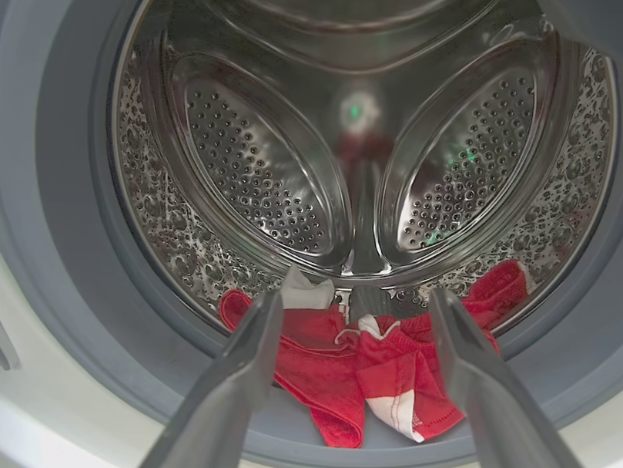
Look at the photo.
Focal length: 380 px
How far apart, point to point, are the point at (257, 457) and the point at (44, 62)?
(1) 20.8 inches
(2) 9.6 inches
(2)
Depth comparison between the point at (12, 42) and the point at (333, 366): which is farther?
(1) the point at (12, 42)
(2) the point at (333, 366)
(2)
Estimate how far from the lens the point at (587, 390) is.
(1) 3.3 inches
(2) 11.4 inches
(3) 7.6 inches
(4) 5.0 inches
(3)
In this image, is the point at (562, 334) over 4.2 inches away from the camera?
(1) Yes
(2) No
(1)
How far is the point at (333, 366) away from the point at (227, 107)?
(1) 14.0 inches
(2) 8.0 inches
(1)
